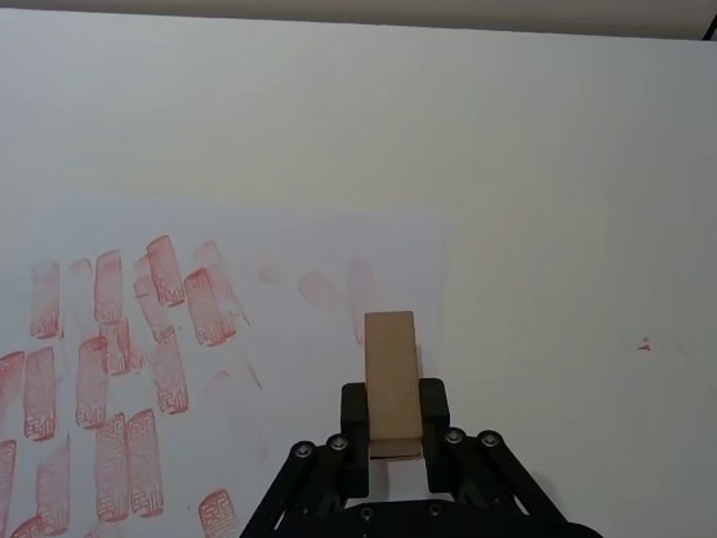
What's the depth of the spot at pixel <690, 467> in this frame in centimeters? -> Around 19.0 centimetres
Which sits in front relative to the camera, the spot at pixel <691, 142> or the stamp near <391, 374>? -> The stamp near <391, 374>
